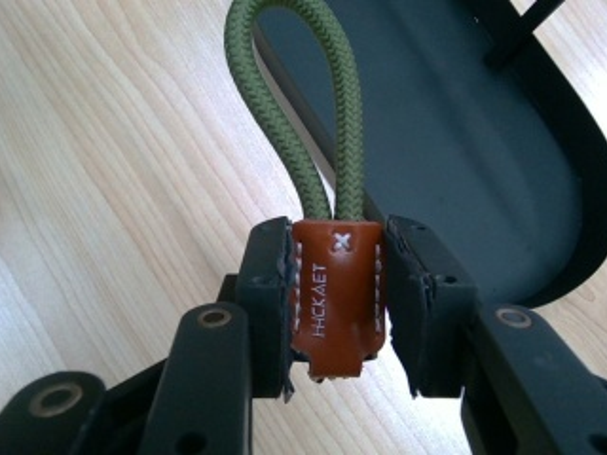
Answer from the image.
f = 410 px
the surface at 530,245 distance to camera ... 271 mm.
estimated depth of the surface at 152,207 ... 251 mm.
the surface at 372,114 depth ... 275 mm.
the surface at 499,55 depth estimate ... 279 mm.
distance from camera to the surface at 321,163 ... 267 mm.
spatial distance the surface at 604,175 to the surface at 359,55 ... 176 mm.
